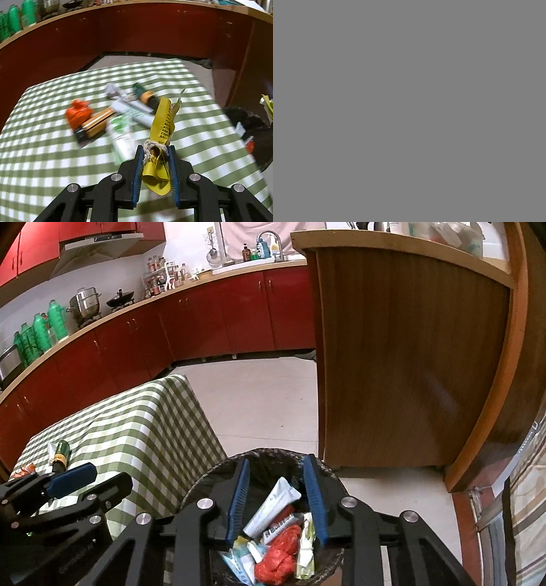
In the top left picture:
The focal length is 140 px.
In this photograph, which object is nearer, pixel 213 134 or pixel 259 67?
pixel 213 134

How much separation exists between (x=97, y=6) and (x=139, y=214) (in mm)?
2015

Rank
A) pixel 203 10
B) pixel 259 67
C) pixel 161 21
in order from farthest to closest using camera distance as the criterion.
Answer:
pixel 161 21 > pixel 203 10 > pixel 259 67

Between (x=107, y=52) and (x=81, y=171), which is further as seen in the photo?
(x=107, y=52)

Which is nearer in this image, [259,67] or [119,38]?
[259,67]

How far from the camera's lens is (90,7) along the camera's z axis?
4.447ft

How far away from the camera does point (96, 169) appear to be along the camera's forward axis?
0.552 ft

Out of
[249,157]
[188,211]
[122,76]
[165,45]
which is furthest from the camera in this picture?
[165,45]

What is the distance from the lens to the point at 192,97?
25.5 centimetres

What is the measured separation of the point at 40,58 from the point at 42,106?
3.525 feet

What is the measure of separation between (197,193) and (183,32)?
1.74 meters

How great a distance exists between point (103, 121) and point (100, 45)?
193.4 cm

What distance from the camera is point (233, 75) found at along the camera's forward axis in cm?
60.5

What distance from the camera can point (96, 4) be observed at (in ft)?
5.53

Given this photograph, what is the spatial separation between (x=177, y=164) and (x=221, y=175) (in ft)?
0.32

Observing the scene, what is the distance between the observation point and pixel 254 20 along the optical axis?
1.124ft

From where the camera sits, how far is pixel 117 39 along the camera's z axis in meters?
1.77

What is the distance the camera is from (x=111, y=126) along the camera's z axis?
0.18 m

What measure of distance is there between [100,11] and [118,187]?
6.691 feet

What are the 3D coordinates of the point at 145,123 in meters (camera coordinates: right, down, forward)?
(0.013, 0.017, 0.206)

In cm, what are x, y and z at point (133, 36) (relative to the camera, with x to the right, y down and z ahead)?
(-5.6, -94.8, 167.7)

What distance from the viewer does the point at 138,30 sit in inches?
63.19

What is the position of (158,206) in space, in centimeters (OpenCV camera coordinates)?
(2.0, 10.1, 12.7)
